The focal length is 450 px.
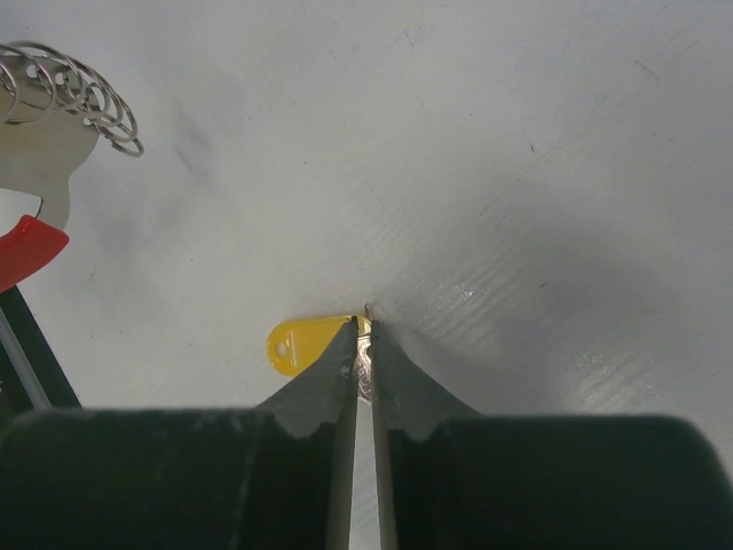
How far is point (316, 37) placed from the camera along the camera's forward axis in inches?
7.55

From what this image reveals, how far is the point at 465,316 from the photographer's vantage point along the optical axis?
15.9cm

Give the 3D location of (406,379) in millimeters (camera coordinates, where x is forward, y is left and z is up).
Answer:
(96, -8, -21)

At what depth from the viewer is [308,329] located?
0.575 ft

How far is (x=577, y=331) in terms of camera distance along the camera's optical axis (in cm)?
14.6

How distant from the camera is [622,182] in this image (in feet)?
0.48

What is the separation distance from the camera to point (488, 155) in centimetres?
16.2

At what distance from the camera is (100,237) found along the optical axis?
22.2 cm

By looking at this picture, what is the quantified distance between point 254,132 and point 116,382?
0.13 m

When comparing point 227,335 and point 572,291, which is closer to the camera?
point 572,291

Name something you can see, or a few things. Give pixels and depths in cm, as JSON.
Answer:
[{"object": "key", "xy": [300, 342], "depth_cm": 17.6}]

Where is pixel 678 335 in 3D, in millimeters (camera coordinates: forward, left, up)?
(137, -96, -17)

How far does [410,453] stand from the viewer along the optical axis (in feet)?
0.14

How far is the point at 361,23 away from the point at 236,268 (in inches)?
4.56

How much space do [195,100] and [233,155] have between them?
0.124ft

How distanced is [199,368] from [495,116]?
0.518 ft

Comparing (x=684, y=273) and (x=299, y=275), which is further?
(x=299, y=275)

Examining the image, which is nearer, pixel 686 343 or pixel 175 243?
pixel 686 343
